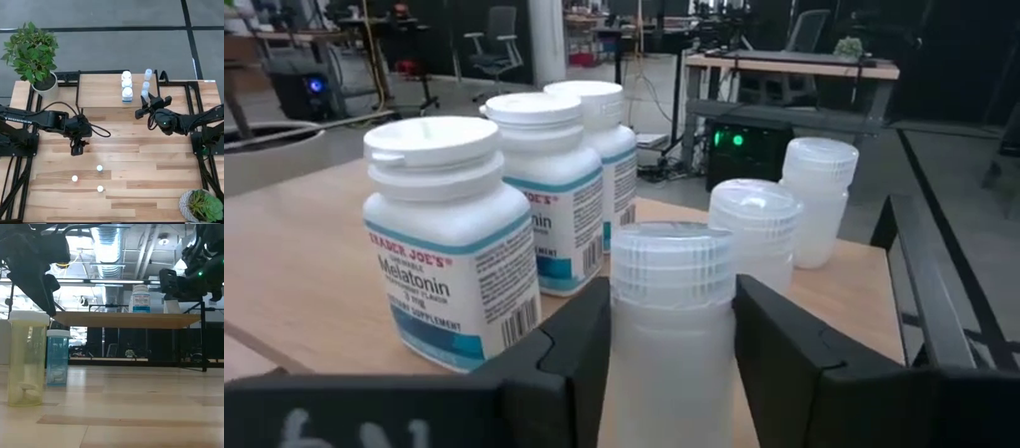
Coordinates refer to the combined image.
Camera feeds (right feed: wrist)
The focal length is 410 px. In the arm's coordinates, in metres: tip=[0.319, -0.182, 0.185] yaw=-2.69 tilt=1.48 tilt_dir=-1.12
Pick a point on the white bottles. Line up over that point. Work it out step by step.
White bottles: at (460, 236)
Where the gripper would land: (665, 442)
Error right in the image: about -0.065 m
Error up in the image: about 0.028 m
Image right, in the arm's axes = (cos(yaw), sin(yaw)) = (cos(-2.69), sin(-2.69)) = (-0.900, -0.436)
Image up, in the arm's axes = (-sin(yaw), cos(yaw)) = (0.436, -0.900)
Move = error right * image right + error up * image up = -0.065 * (-0.900, -0.436) + 0.028 * (0.436, -0.900) = (0.071, 0.003) m
Target = tip + move = (0.319, -0.182) + (0.071, 0.003) = (0.390, -0.179) m
Distance to move = sqrt(0.071^2 + 0.003^2) = 0.071 m
Lined up before moving (within 0.02 m)? 0.071 >= 0.02, so no
